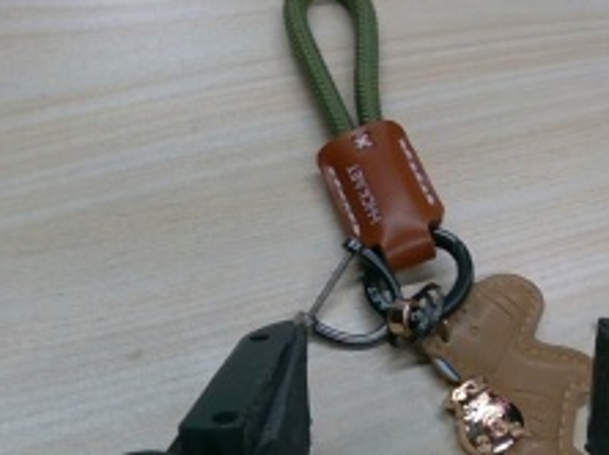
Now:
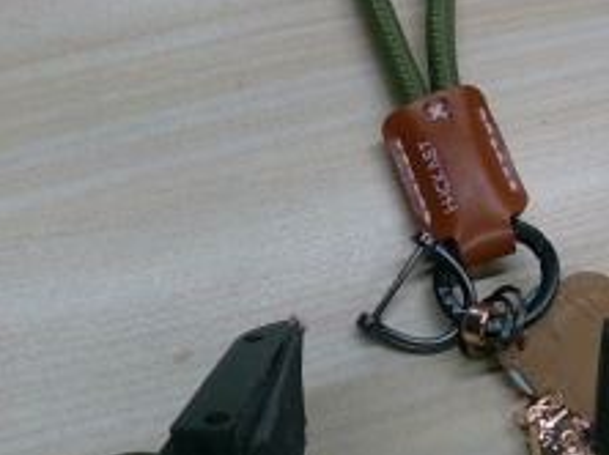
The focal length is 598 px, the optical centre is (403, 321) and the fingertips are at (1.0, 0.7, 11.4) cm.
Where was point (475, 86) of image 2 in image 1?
[396, 122]
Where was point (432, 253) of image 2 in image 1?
[361, 260]
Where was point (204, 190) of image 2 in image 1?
[159, 214]
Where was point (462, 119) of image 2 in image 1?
[384, 146]
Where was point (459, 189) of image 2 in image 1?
[382, 203]
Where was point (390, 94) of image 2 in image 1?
[326, 134]
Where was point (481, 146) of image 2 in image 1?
[402, 169]
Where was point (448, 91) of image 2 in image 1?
[371, 125]
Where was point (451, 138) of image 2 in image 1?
[375, 162]
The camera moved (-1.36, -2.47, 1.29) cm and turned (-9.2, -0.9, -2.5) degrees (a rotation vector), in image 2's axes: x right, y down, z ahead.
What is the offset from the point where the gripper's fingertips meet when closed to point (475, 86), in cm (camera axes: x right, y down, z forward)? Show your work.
Same point in image 1: (396, 122)
Lens distortion: small
Corrected for the turn = (396, 122) rotated by (9.2, 0.9, 2.5) degrees = (417, 8)
Disparity in y = 8 - 86 = -78 px
Pixels from centre = 8 - 321 = -313 px
Depth = (focal length · move down - pixels from centre · move ahead) / disparity = (598 · (-2.47) - (-313) · 1.29) / (-78) = (-1477.06 - (-403.77)) / (-78) = -1073.29 / (-78) = 13.8 cm
Right of the camera = (x - centre x) · depth / focal length = (475 - 403) · 13.8 / 598 = 1.7 cm
Down from the camera = (y - centre y) · depth / focal length = (86 - 321) · 13.8 / 598 = -5.4 cm
From the fingertips = (right, down, depth) - fingertips = (1.7, -5.4, 13.8) - (1.0, 0.7, 11.4) = (0.7, -6.1, 2.4) cm
If I closed now, would that point be between the fingertips? no
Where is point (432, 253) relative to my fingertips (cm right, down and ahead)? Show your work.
Same point in image 1: (361, 260)
Lens distortion: small
Corrected for the turn = (361, 260) rotated by (9.2, 0.9, 2.5) degrees = (374, 159)
Disparity in y = 159 - 253 = -94 px
Pixels from centre = 159 - 321 = -162 px
Depth = (focal length · move down - pixels from centre · move ahead) / disparity = (598 · (-2.47) - (-162) · 1.29) / (-94) = (-1477.06 - (-208.98)) / (-94) = -1268.08 / (-94) = 13.5 cm
Right of the camera = (x - centre x) · depth / focal length = (432 - 403) · 13.5 / 598 = 0.7 cm
Down from the camera = (y - centre y) · depth / focal length = (253 - 321) · 13.5 / 598 = -1.5 cm
From the fingertips = (right, down, depth) - fingertips = (0.7, -1.5, 13.5) - (1.0, 0.7, 11.4) = (-0.3, -2.2, 2.1) cm
If I closed now, would that point be between the fingertips? no
